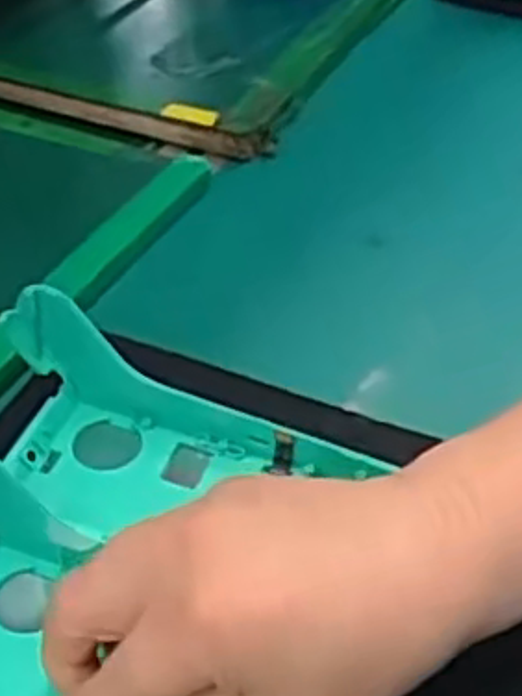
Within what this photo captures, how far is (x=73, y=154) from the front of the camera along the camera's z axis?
591 millimetres

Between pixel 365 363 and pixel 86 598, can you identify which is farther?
pixel 365 363

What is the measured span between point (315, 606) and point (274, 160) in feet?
1.16

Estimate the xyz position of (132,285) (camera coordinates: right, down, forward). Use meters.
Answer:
(-0.062, -0.029, 0.517)

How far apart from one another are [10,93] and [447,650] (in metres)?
0.47

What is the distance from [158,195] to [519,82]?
0.25m

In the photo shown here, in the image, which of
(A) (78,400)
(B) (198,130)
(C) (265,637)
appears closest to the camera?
(C) (265,637)

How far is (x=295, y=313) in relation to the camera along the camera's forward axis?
1.735 ft

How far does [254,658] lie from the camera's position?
28.5cm

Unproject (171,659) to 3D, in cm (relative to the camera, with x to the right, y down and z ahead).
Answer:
(-2.5, 8.7, 29.2)

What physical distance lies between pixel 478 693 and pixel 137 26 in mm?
482

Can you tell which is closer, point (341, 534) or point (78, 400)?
point (341, 534)

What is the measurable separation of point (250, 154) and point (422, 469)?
1.042 feet

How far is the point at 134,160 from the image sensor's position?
22.81 inches

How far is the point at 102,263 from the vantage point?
51.6 centimetres

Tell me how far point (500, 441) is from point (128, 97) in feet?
1.27

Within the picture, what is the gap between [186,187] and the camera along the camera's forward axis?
556 millimetres

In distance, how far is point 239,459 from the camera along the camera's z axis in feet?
1.36

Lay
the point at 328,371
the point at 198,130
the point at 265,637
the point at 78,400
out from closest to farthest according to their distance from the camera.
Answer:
1. the point at 265,637
2. the point at 78,400
3. the point at 328,371
4. the point at 198,130

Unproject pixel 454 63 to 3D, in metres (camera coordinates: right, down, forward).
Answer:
(0.117, -0.171, 0.679)

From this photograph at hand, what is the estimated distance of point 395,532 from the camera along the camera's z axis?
0.960ft

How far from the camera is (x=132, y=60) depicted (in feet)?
2.14

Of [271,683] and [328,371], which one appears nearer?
[271,683]
